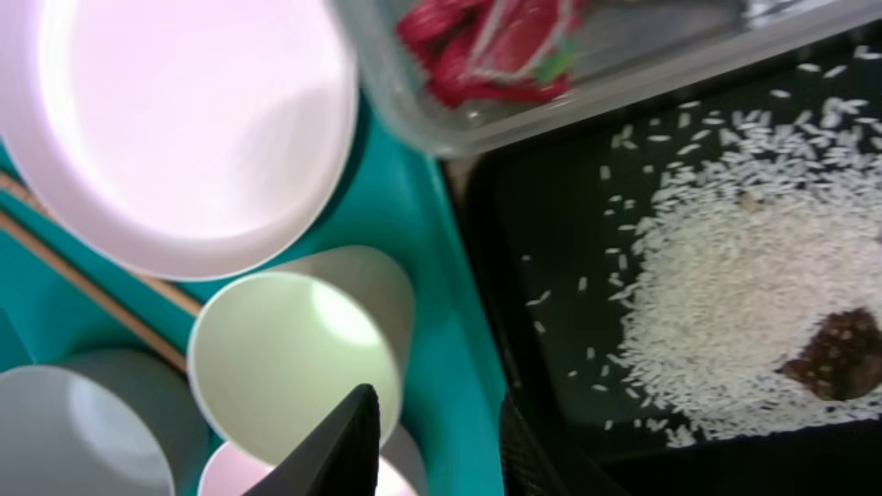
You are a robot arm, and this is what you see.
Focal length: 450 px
1. With col = 1 - int(2 * x / width), which index would the cup at (x=305, y=329) get, column 0 or column 1?
Column 1
2. If horizontal pixel positions are counted from the image's left edge, is the cup at (x=305, y=329)'s value smaller or larger than the gripper's?
Smaller
